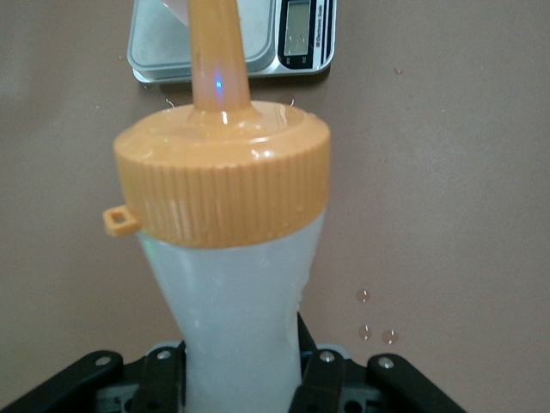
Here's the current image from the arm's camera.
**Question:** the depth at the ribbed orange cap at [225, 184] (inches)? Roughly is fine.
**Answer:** 3

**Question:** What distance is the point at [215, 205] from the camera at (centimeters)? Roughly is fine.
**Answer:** 8

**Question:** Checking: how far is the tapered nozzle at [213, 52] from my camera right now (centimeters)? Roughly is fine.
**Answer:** 8

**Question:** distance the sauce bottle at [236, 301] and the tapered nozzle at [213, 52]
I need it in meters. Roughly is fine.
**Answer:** 0.07

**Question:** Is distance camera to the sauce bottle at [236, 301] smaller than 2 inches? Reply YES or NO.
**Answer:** NO

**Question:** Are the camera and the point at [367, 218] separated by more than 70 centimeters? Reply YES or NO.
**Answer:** NO

